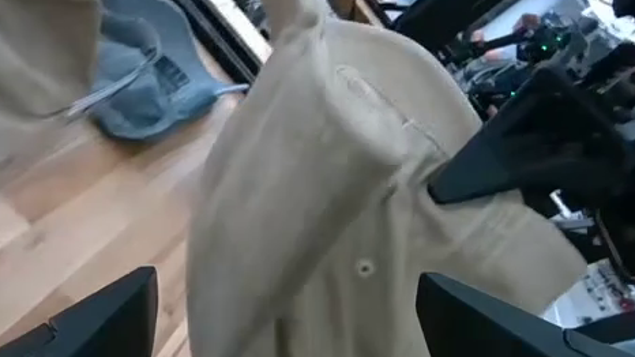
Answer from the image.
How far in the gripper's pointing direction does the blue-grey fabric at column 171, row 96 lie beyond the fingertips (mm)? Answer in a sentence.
The axial distance from the jaws to the blue-grey fabric at column 171, row 96 is 391 millimetres.
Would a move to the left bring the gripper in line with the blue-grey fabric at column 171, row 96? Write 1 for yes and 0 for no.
1
